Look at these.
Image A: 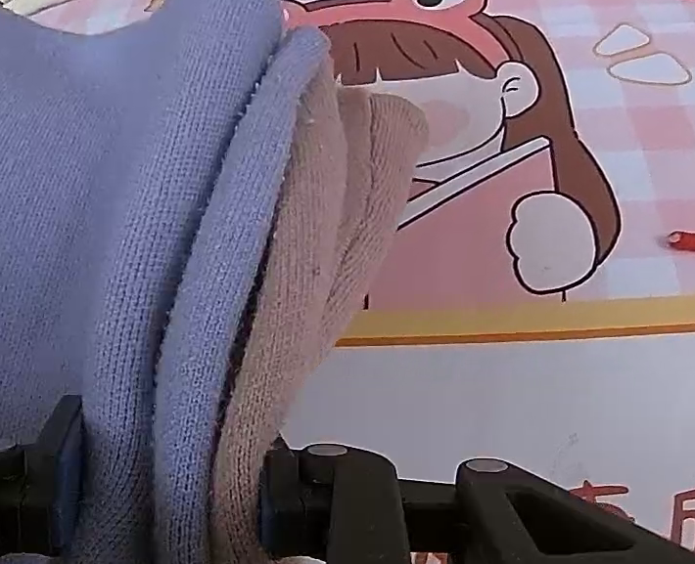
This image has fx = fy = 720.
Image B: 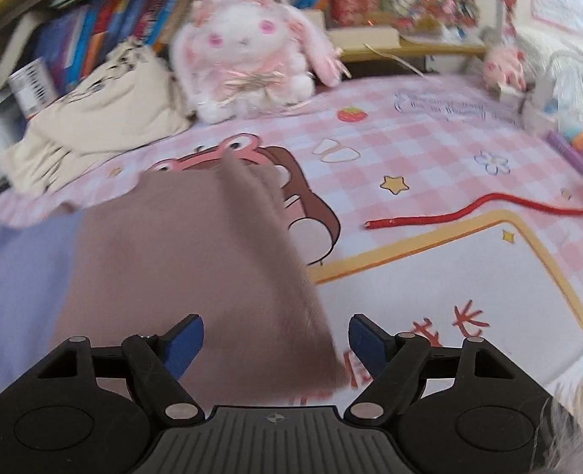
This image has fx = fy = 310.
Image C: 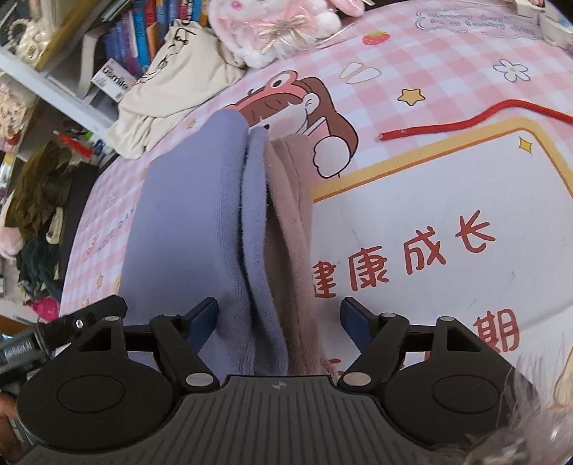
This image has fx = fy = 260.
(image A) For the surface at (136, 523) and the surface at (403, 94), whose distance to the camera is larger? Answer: The surface at (403, 94)
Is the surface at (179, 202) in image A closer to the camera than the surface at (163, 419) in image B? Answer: No
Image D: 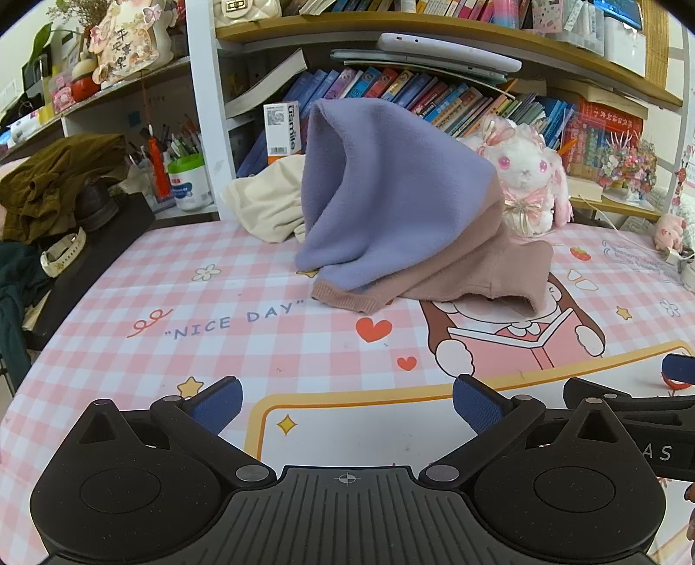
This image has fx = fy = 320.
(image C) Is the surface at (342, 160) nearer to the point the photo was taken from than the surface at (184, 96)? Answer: Yes
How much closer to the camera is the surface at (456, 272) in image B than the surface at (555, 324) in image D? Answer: 9.3 centimetres
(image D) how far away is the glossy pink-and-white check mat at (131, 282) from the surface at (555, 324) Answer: 54.5 centimetres
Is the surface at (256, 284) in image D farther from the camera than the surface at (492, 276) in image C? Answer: Yes
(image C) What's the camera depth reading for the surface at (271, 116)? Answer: 28.3 centimetres
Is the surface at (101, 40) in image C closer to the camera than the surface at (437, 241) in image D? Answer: No
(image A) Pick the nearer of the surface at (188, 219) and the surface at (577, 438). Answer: The surface at (188, 219)
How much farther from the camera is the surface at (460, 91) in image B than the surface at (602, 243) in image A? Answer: 14.6 centimetres
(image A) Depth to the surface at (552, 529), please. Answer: 8.5 centimetres
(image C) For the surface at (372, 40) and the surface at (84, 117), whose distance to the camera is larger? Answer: The surface at (84, 117)
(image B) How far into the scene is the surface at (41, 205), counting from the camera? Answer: 34.3 centimetres
